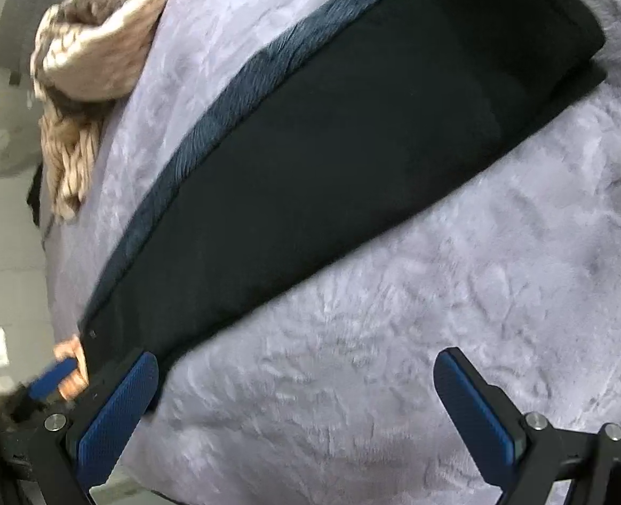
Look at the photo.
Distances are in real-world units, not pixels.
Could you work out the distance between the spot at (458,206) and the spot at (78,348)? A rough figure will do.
Roughly 83 cm
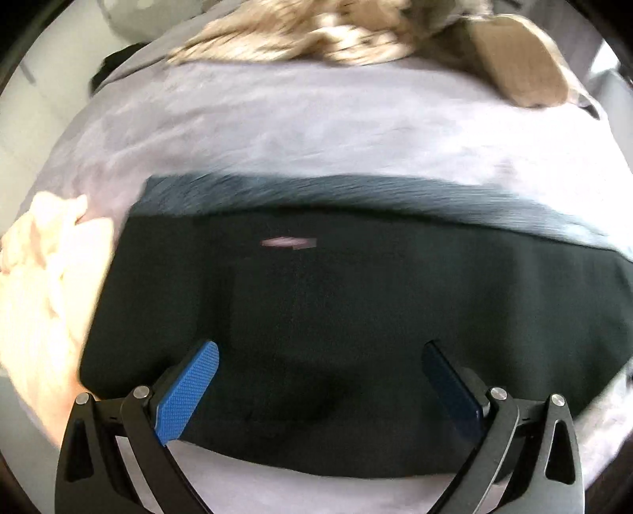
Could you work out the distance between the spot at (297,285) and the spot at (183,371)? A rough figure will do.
Roughly 9 cm
